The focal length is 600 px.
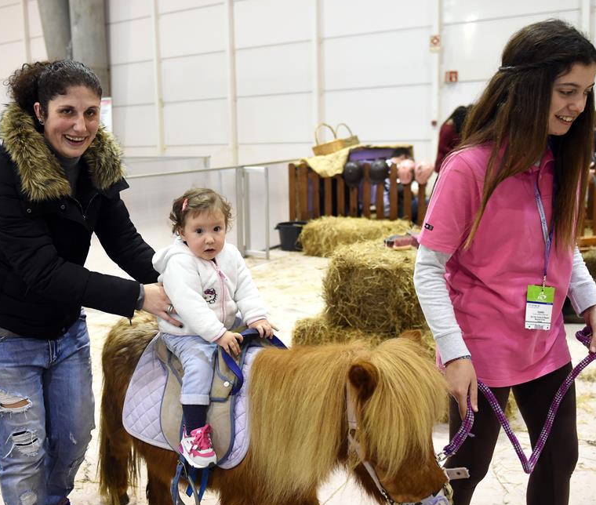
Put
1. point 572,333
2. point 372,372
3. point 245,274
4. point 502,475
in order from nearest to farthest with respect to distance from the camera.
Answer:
point 372,372 < point 245,274 < point 502,475 < point 572,333

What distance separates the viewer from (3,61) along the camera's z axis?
1381cm

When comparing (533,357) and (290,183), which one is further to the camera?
(290,183)

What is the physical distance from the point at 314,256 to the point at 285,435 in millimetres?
5626

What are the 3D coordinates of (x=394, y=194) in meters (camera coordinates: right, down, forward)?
(1.16, -0.70, 7.22)

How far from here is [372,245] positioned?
390cm

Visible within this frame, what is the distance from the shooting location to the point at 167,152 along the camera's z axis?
11.6 metres

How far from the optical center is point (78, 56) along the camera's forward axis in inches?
453

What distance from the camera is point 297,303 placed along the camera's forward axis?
5109 mm

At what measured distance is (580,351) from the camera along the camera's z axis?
3.85 metres

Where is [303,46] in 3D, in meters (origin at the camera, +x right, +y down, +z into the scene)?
(0.09, -3.23, 9.51)

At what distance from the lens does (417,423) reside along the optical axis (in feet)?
4.22

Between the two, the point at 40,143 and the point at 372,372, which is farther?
the point at 40,143

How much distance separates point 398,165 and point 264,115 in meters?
3.65

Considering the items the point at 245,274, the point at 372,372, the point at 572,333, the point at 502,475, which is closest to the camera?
the point at 372,372

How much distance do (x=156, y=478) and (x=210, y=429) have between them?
0.55 metres

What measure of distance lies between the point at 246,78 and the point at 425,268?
9.41 m

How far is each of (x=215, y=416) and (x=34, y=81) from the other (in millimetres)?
1008

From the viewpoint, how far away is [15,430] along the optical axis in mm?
1640

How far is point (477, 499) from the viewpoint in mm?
2296

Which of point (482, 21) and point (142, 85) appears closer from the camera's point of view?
point (482, 21)

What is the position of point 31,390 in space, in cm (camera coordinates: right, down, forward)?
(-75, 39, 167)

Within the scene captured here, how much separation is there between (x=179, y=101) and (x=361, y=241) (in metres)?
6.08
